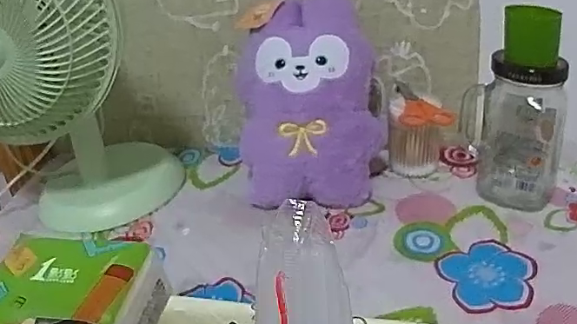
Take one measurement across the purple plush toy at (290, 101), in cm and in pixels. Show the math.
True span ≈ 12.1 cm
Edges: (244, 104), (368, 96)
Span in pixels = √((368 − 244)² + (104 − 96)²) = 124 px
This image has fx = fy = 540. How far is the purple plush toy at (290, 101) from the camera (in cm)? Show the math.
Distance = focal length × true span / span in pixels = 540 × 12.1 / 124 = 52.7 cm
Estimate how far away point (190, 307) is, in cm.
27.0
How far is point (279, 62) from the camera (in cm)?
50.6
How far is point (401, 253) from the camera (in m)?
0.453
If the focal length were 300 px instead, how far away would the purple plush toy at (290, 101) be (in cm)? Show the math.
Distance = focal length × true span / span in pixels = 300 × 12.1 / 124 = 29.3 cm
